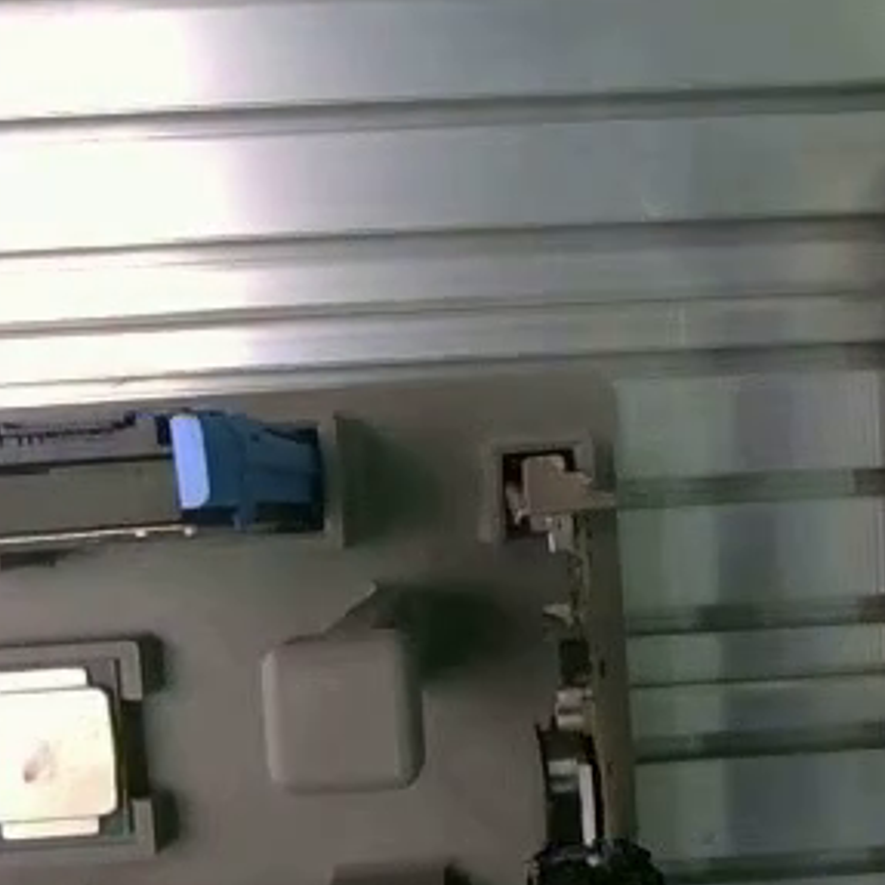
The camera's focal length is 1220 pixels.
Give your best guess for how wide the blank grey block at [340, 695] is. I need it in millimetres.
It measures about 29 mm.
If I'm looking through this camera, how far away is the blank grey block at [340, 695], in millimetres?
It's roughly 230 mm from the lens.
